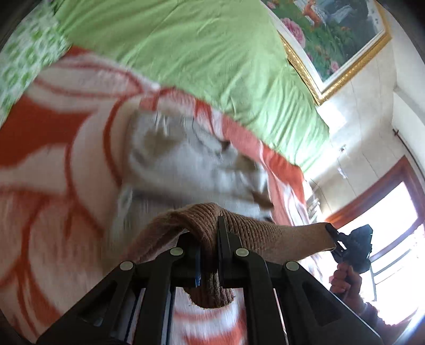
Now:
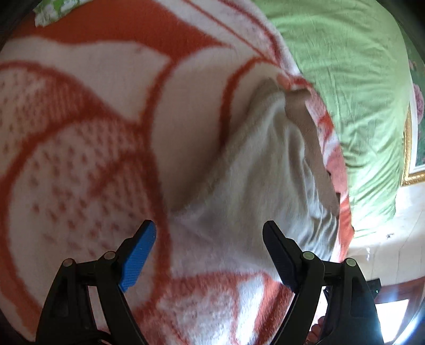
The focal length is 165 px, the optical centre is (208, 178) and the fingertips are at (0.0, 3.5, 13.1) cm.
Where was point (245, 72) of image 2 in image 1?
[112, 121]
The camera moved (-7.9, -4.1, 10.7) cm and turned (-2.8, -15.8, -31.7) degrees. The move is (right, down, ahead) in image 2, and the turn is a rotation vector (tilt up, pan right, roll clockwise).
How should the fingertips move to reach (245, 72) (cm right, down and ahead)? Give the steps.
Match in image 1: (112, 121)
Lens distortion: too large to triangulate
Depth ≈ 20.1 cm
Right of the camera ≈ 5.4 cm
Down from the camera ≈ -15.7 cm
From the fingertips = (right, down, depth) - fingertips = (5.4, -15.7, 20.1) - (0.0, 3.5, 13.1) = (5.4, -19.2, 7.0) cm
Between the fingers? no
